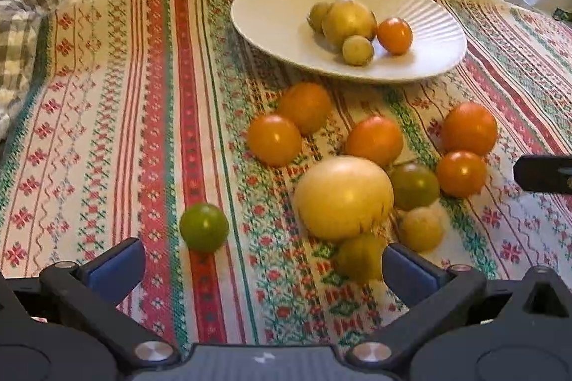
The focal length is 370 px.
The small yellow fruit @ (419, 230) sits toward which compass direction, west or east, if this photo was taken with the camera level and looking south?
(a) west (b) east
(a)
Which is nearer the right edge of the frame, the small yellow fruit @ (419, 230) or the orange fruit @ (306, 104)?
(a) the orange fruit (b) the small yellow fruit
(b)
